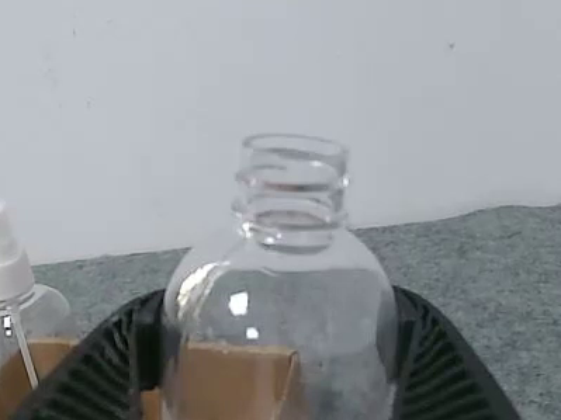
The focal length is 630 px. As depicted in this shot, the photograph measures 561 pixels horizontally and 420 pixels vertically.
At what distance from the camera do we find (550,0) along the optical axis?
40.3 cm

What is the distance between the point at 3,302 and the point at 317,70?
26.8 cm

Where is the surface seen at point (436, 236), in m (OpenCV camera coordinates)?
(0.114, 0.020, 0.462)

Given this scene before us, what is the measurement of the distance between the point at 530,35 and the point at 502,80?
0.034 m

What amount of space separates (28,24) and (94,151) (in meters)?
0.100

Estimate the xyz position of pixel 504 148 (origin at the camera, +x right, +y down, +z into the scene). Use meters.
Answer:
(0.162, -0.045, 0.455)

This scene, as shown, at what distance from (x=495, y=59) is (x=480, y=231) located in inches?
4.80

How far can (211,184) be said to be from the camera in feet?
1.598

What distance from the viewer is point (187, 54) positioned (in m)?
0.430

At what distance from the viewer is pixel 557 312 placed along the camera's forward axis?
366mm

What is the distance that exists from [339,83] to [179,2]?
0.394 ft

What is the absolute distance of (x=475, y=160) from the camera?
46.0 cm

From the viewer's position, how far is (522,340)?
1.159 feet

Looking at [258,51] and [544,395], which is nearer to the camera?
[544,395]

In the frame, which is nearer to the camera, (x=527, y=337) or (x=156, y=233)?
(x=527, y=337)

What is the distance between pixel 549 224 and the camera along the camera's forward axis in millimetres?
442

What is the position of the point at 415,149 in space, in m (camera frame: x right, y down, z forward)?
(0.099, -0.044, 0.458)

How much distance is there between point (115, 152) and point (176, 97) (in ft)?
0.217

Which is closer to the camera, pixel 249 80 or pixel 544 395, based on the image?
pixel 544 395

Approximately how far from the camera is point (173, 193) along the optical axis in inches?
19.38

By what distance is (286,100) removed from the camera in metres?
0.445
